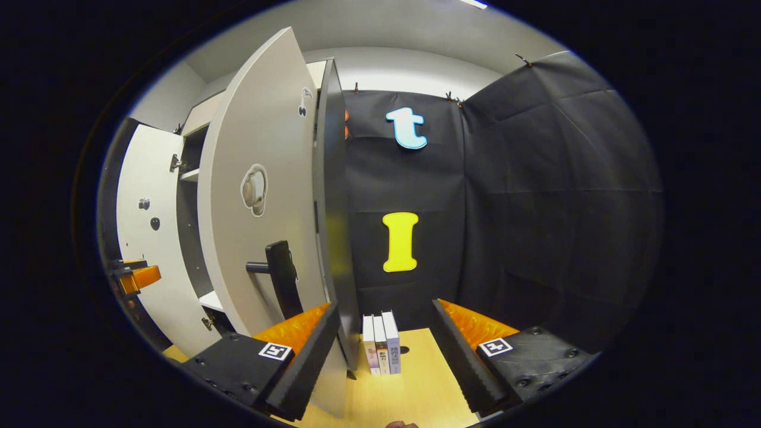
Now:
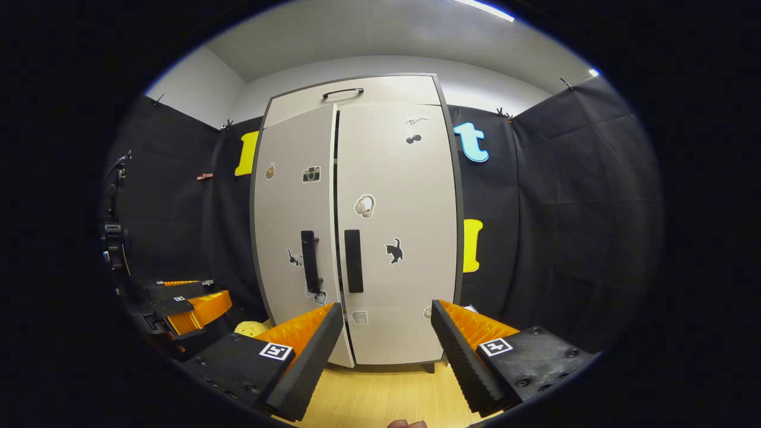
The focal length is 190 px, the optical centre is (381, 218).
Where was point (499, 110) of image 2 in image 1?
[448, 95]
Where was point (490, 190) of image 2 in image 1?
[427, 180]
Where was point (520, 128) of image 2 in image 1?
[470, 112]
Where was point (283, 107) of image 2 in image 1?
[196, 114]
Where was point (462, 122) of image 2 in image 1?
[399, 107]
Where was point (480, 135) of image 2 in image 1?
[419, 120]
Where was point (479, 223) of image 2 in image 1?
[414, 217]
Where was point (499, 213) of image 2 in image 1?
[440, 205]
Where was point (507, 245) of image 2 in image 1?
[450, 240]
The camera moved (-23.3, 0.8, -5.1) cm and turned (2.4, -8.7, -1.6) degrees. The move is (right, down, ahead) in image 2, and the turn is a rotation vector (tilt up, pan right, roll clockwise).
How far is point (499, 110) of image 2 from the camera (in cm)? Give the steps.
In image 1: (448, 95)
Lens distortion: too large to triangulate
Depth ≈ 95.2 cm
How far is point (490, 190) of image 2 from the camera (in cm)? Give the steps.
In image 1: (427, 180)
Lens distortion: too large to triangulate
Depth ≈ 92.2 cm
